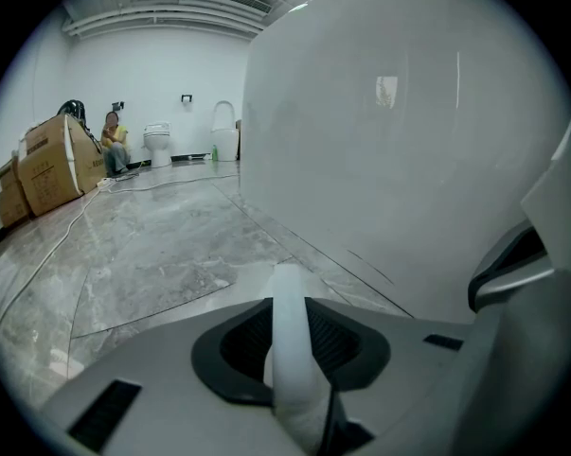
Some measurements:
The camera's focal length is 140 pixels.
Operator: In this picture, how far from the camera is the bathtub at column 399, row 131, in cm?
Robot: 13.0
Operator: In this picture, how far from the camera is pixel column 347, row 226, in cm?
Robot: 22.6
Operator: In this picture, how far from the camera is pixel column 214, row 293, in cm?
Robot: 17.2
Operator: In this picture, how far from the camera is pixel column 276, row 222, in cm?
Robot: 36.7
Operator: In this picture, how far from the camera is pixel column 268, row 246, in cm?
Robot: 27.7
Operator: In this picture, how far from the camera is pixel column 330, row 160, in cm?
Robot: 21.8
